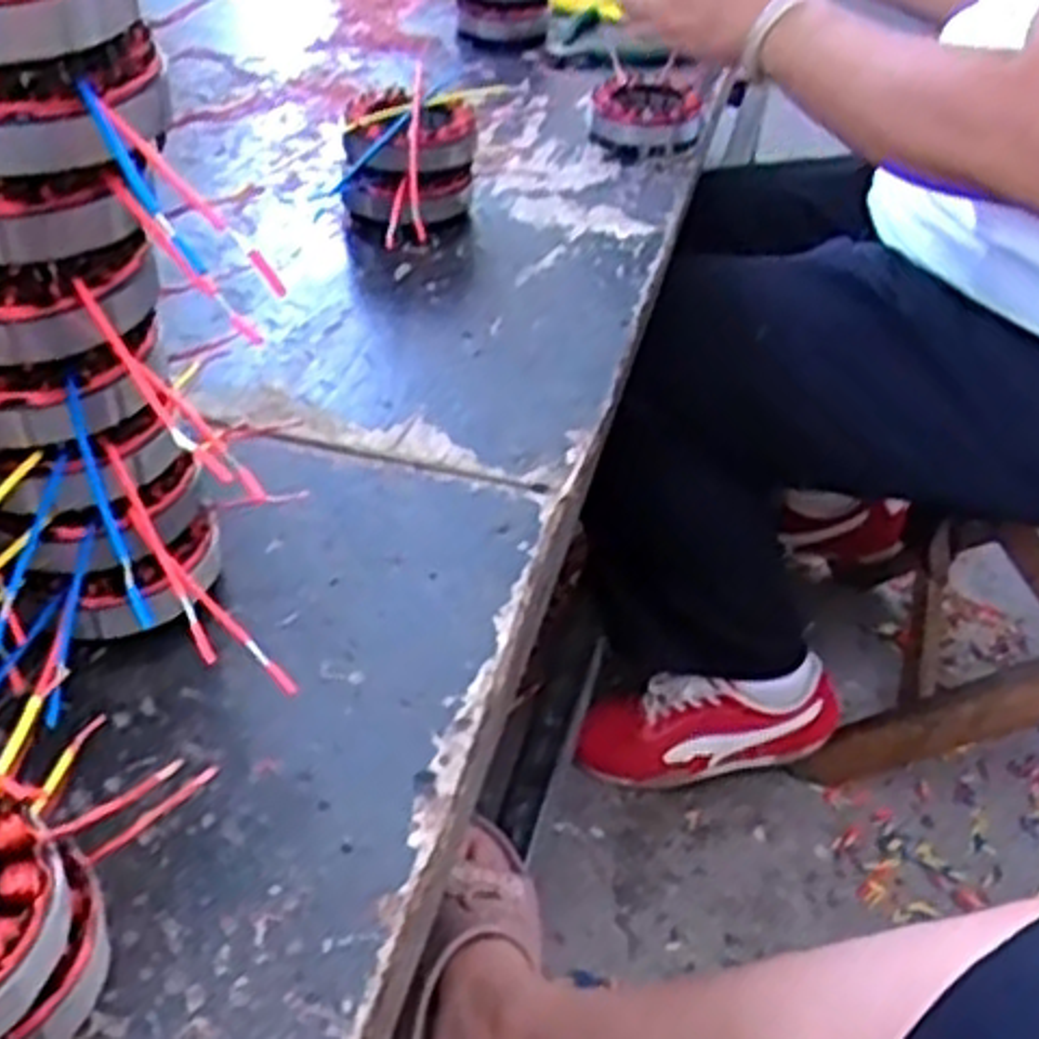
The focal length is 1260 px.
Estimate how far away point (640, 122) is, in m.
0.945
